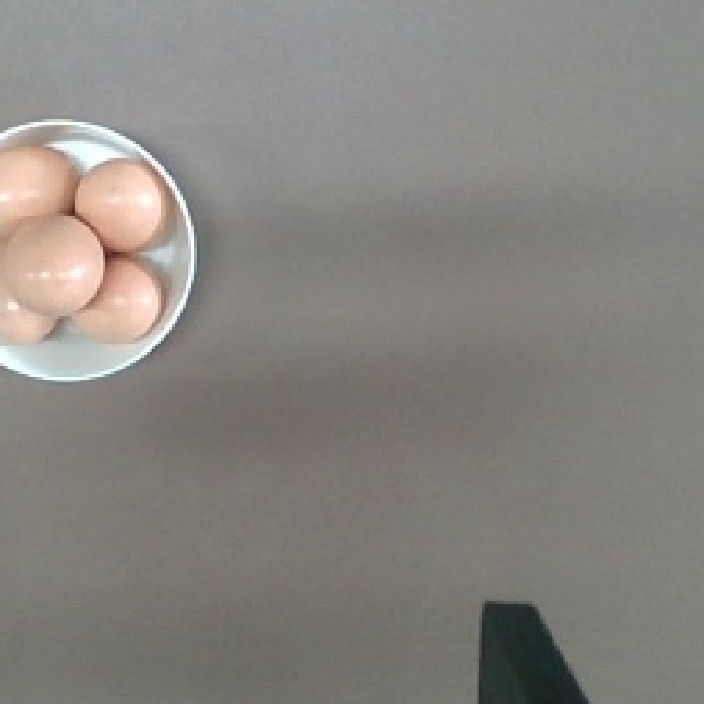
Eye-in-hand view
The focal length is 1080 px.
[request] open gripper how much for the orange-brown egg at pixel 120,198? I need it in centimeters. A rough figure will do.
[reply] about 4 cm
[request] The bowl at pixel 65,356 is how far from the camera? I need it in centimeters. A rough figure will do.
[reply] about 50 cm
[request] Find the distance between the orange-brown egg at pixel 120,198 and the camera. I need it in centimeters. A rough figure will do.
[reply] about 47 cm
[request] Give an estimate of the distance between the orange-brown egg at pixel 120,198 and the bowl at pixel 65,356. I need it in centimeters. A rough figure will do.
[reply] about 8 cm
